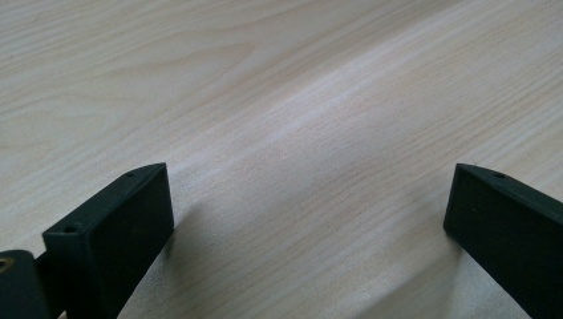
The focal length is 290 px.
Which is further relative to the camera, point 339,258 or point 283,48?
point 283,48

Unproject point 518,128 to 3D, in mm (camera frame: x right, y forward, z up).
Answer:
(128, 155, 17)

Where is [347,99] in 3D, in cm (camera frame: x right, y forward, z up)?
(3.8, 16.7, 3.5)

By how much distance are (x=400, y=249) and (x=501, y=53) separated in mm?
146

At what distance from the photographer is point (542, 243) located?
0.066 meters

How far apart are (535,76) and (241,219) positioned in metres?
0.191

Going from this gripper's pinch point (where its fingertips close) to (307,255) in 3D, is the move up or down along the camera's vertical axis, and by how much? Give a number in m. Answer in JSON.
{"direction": "down", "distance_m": 0.035}

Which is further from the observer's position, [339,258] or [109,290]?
[339,258]

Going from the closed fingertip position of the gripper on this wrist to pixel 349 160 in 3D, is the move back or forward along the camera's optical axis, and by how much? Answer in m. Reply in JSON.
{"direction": "forward", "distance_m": 0.034}

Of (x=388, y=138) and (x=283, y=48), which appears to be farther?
(x=283, y=48)

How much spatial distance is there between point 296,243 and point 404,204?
0.179ft

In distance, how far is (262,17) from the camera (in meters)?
0.202

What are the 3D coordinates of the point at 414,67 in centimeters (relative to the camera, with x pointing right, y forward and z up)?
(8.2, 17.6, 5.7)

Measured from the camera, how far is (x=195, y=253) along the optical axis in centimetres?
12.8

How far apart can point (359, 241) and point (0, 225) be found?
168 millimetres

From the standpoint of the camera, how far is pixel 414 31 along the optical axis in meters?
0.190

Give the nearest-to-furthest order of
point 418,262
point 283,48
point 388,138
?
point 418,262 < point 388,138 < point 283,48

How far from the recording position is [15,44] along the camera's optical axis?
7.65 inches

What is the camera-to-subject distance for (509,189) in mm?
76

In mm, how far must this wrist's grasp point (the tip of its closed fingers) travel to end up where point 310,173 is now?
32

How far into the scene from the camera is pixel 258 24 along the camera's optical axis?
19.9 cm

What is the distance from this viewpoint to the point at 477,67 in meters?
0.175

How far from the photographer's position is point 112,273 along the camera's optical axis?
6.7 cm

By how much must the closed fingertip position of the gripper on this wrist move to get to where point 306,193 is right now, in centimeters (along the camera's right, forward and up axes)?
(0.2, 2.7, -0.9)

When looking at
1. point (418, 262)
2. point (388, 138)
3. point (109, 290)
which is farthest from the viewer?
point (388, 138)

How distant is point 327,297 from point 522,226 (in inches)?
2.94

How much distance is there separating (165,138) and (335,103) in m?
0.097
